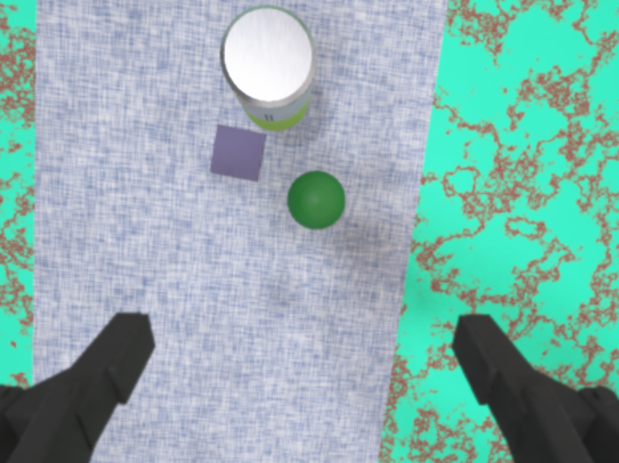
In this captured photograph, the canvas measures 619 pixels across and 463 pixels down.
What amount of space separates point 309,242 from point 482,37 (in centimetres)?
27.0

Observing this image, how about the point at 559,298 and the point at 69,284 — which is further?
the point at 559,298

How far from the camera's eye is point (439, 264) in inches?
15.83

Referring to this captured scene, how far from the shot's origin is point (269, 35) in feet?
0.817

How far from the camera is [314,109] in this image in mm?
375

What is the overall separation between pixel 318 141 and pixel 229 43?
5.85 inches

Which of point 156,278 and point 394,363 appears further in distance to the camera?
point 394,363

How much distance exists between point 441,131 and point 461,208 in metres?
0.084

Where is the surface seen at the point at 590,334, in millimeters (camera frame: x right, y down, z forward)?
(322, 118, 422)

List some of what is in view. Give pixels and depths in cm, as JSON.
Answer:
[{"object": "can", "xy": [269, 65], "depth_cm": 25.1}, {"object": "ball", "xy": [316, 200], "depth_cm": 32.9}, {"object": "tile", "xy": [237, 153], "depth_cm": 36.9}]

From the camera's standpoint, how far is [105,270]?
384 mm

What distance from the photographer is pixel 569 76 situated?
384mm

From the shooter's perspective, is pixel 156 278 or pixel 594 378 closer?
pixel 156 278

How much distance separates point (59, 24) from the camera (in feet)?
1.159

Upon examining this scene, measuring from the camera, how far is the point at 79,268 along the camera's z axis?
0.382 m

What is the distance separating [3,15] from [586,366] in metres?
0.710

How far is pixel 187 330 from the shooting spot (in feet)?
1.300

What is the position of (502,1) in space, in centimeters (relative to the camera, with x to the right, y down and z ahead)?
(19.2, -22.8, 37.2)
